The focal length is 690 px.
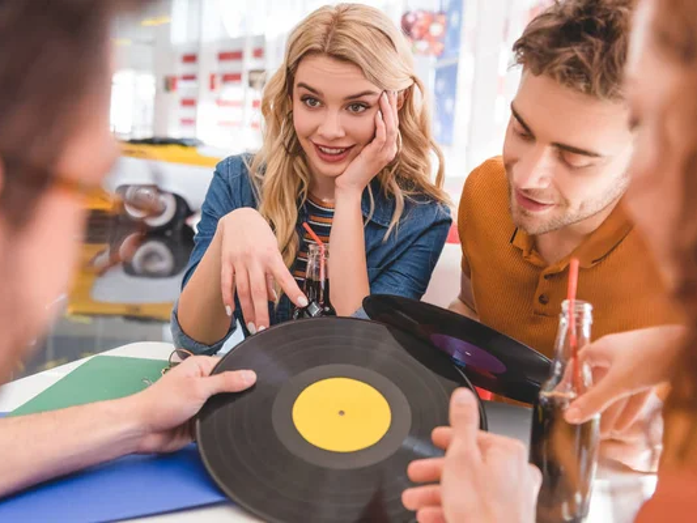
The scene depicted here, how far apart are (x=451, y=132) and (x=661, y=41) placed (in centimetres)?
259

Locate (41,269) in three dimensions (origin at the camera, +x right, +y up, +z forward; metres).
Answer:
(-0.16, 0.00, 0.35)

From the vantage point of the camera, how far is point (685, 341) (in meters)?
0.41

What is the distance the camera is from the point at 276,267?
3.50 feet

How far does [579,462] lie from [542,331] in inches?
21.7

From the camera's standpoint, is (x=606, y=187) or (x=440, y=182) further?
(x=440, y=182)

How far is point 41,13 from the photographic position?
0.96ft

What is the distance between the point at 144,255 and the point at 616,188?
192 cm

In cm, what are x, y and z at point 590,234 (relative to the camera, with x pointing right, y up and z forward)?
(43, 5, 123)

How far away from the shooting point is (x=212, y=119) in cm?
338

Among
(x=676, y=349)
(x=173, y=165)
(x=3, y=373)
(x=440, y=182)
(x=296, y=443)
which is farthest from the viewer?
(x=173, y=165)

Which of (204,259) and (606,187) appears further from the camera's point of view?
(204,259)

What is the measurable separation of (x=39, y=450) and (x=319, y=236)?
941 mm

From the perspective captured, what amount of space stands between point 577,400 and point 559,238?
2.13ft

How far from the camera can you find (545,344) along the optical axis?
1.21 m

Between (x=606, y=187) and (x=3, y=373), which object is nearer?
(x=3, y=373)

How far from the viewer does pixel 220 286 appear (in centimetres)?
131

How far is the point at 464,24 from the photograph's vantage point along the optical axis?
2807mm

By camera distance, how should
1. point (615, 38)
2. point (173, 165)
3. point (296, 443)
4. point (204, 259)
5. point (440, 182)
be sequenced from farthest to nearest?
1. point (173, 165)
2. point (440, 182)
3. point (204, 259)
4. point (615, 38)
5. point (296, 443)

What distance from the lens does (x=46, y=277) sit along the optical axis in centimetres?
36

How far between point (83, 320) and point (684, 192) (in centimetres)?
272

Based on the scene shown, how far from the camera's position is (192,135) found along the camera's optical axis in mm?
3003

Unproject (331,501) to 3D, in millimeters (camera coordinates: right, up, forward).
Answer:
(-16, -224, 641)
